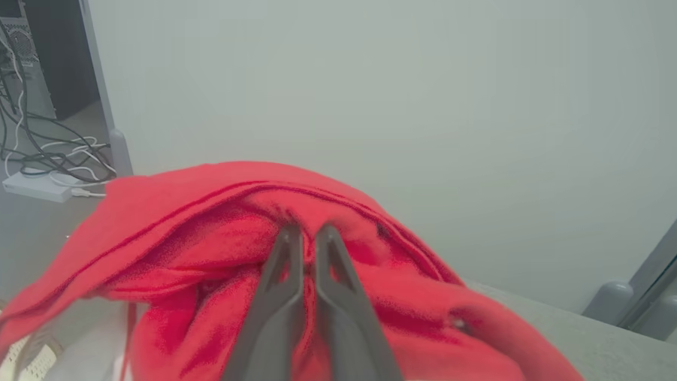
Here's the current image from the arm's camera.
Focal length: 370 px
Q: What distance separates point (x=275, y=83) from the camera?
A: 58.1 centimetres
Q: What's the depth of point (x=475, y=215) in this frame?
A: 56.7 centimetres
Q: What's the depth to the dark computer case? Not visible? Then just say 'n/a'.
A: 118.1 centimetres
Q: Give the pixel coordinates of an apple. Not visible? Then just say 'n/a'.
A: n/a
